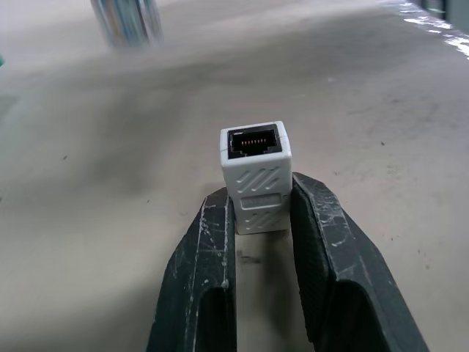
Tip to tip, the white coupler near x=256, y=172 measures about 0.036 meters.
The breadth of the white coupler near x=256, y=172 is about 0.019 meters.
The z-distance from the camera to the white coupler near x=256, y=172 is 0.084 meters.
